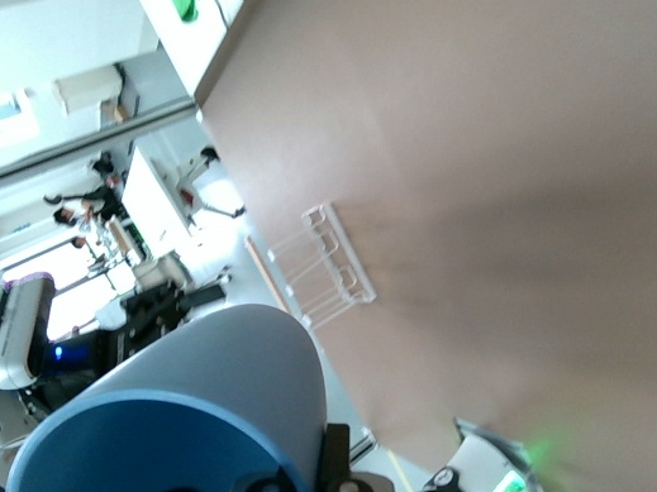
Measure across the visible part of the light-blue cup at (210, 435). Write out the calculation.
Actual size: about 7.0 cm
Edge pixels: (39, 426), (320, 441)
Apparent size = sqrt((320 - 39)^2 + (441 - 426)^2) = 281 px
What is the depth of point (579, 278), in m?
0.587
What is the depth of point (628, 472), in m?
0.691
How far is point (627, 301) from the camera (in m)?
0.549
